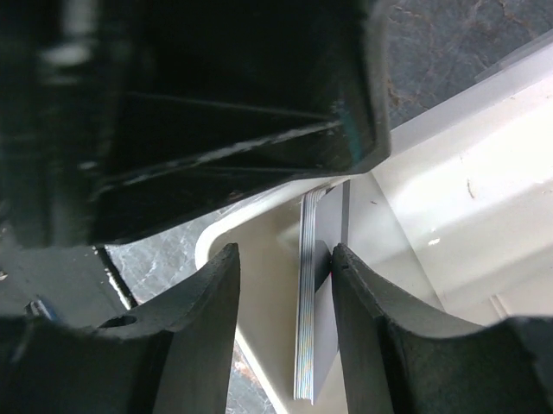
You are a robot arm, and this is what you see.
(1) Range to the spot at <406, 267> (centimetres)? Just the number.
Solution: 18.1
(2) What's the spatial distance between the spot at <28, 274> and the spot at <406, 267> (centimetres)? Just the number.
Solution: 24.4
(3) Estimate the camera's range to the spot at <392, 80>. (in centimetres) Just the number.
Solution: 16.8
(4) How far does the camera sit from the spot at <28, 274> (centimetres)? Just the number.
Solution: 25.6
(5) Distance of the spot at <399, 319> from the lens (centimetres)? Just the number.
Solution: 7.4
(6) Find the real distance, not the image one, between the spot at <218, 213> and the spot at <435, 20>. (in centimetres) Just the number.
Solution: 14.0
(7) How distant is the spot at <198, 285> from the spot at <392, 80> (centimetres)? Just the number.
Solution: 12.7
